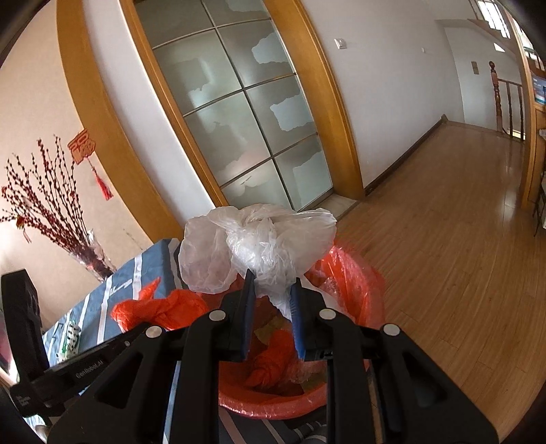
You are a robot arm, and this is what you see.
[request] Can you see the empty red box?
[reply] no
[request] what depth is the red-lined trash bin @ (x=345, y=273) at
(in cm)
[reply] around 28.8 centimetres
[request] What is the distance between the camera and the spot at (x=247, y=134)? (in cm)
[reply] around 126.0 centimetres
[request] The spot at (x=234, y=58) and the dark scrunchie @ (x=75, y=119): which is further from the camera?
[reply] not in view
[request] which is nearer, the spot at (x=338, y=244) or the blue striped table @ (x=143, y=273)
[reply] the spot at (x=338, y=244)
